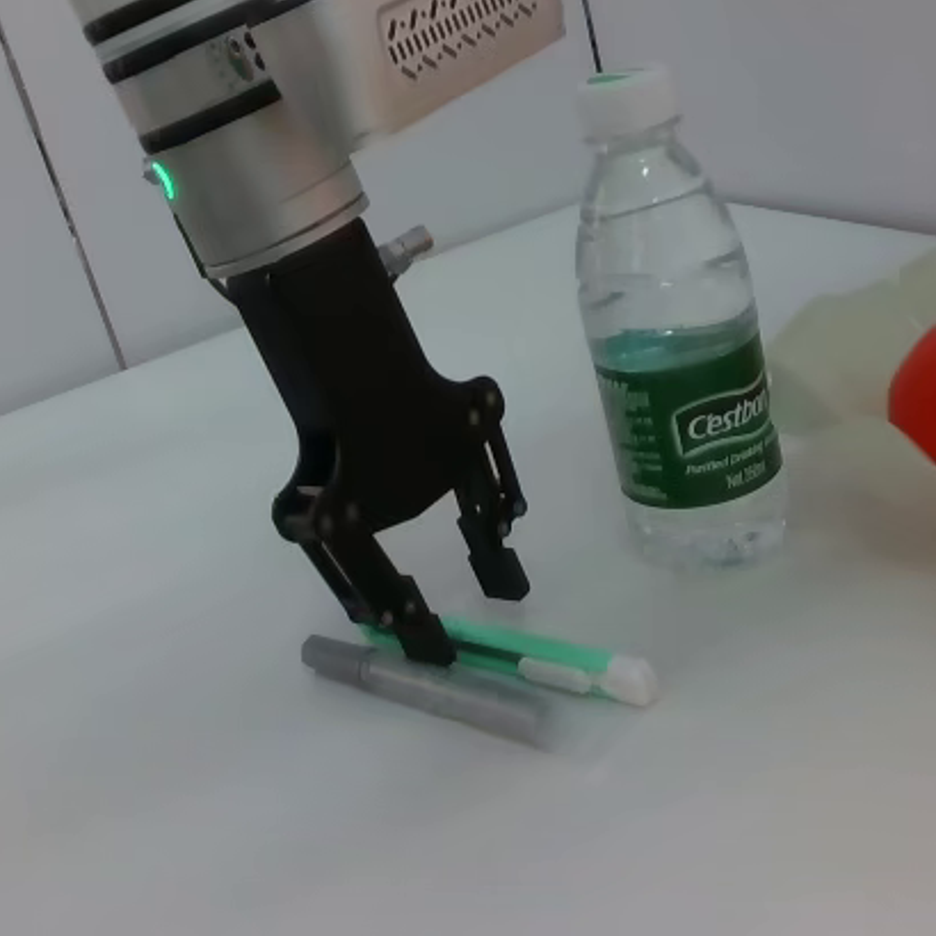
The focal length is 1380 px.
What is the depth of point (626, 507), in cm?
51.4
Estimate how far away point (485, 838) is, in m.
0.392
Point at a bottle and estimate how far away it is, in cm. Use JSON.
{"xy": [665, 295], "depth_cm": 46.3}
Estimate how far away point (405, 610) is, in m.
0.442
